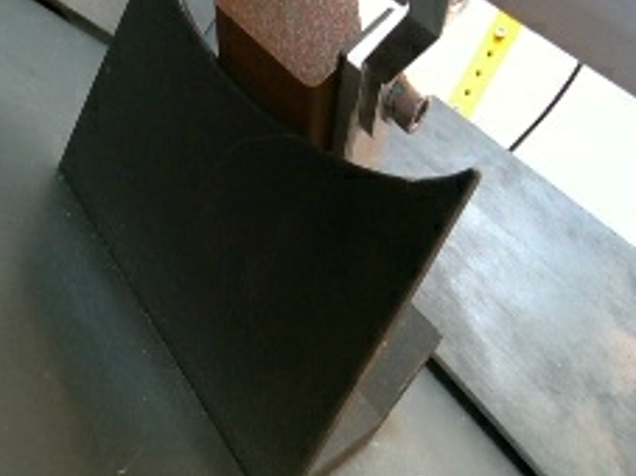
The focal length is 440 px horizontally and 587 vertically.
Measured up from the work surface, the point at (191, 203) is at 1 in.
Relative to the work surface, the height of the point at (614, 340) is 3 in.
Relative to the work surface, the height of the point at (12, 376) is 0 in.
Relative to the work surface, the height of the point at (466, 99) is 7 in.
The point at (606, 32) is 4 in above the work surface.
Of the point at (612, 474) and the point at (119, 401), the point at (612, 474) is higher.
